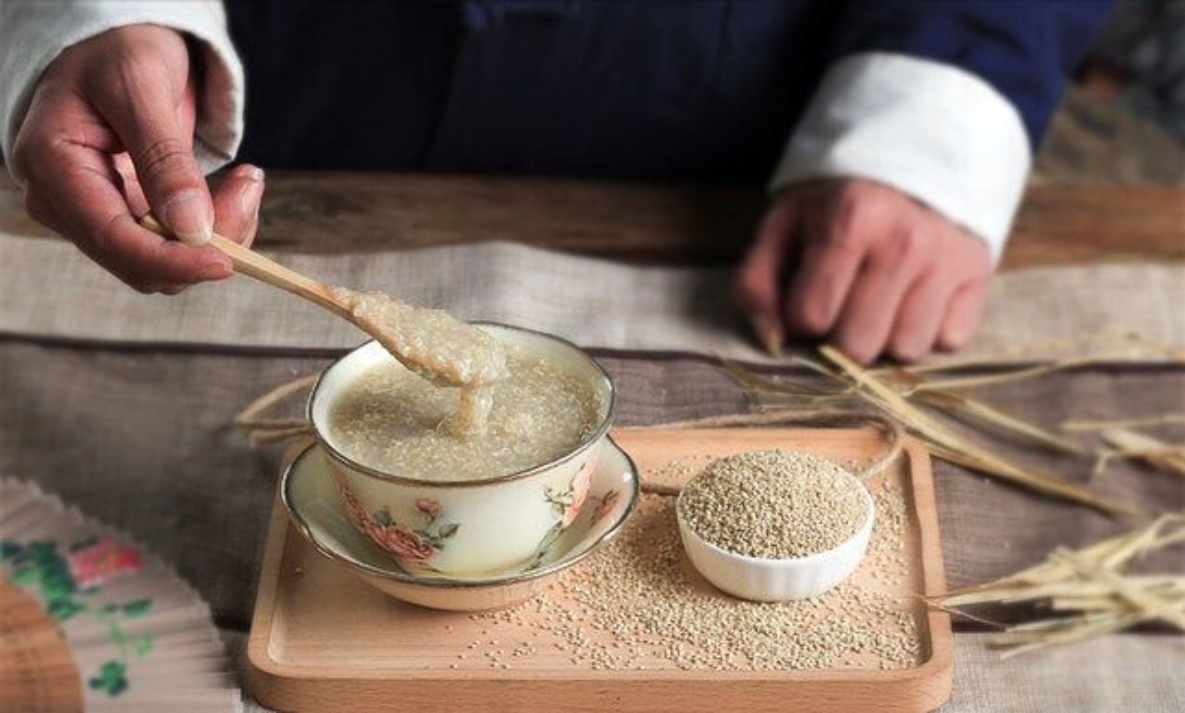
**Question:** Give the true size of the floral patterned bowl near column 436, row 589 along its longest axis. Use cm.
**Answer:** 12.2

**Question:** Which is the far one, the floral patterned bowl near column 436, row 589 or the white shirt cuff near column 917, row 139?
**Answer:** white shirt cuff

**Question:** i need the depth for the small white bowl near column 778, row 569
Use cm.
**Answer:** 96.1

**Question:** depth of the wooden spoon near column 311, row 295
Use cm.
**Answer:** 91.6

